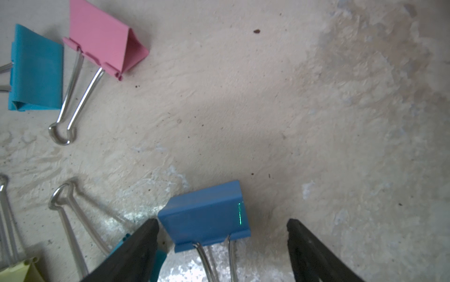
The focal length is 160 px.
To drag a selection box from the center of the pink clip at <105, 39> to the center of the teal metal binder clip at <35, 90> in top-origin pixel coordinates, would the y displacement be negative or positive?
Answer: positive
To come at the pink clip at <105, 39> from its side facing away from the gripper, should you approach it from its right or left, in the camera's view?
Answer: left
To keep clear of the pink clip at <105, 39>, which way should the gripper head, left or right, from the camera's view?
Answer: right
